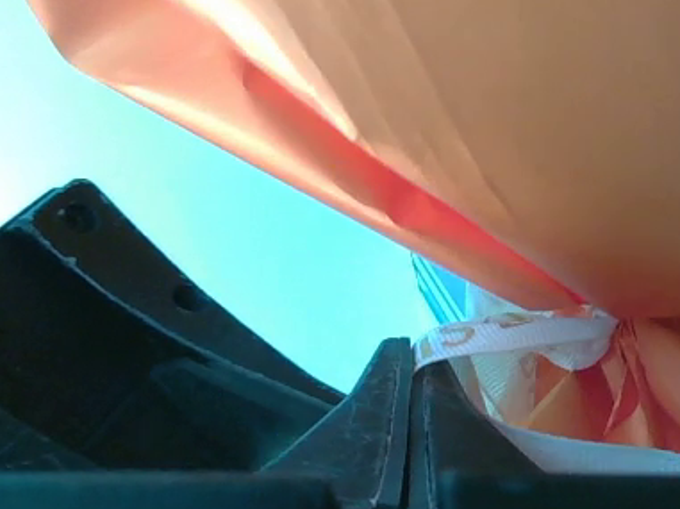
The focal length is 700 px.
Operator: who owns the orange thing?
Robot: can't tell from the photo
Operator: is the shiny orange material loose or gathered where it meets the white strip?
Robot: It's gathered and bunched up there.
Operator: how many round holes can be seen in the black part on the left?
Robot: two
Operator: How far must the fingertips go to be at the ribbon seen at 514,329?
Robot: 3.7 cm.
